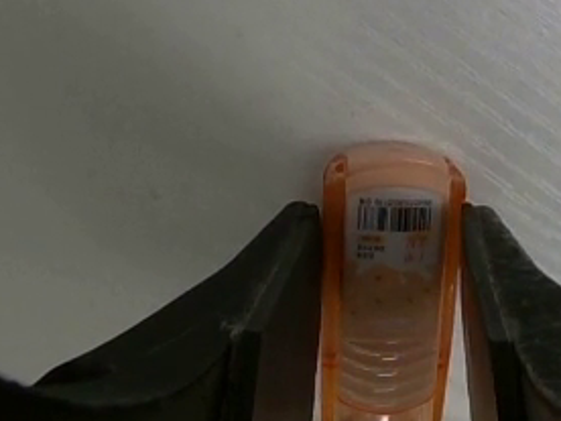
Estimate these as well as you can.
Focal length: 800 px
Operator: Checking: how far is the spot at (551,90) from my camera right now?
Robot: 14.5 centimetres
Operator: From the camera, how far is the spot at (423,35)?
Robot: 14.4 centimetres
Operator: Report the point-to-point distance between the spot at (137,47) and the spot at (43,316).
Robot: 5.6 centimetres
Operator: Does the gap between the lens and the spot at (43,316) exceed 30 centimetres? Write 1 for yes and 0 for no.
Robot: 0
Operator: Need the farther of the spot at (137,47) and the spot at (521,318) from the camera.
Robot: the spot at (137,47)
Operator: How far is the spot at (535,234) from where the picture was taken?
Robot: 15.4 centimetres
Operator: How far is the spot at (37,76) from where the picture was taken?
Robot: 15.3 centimetres
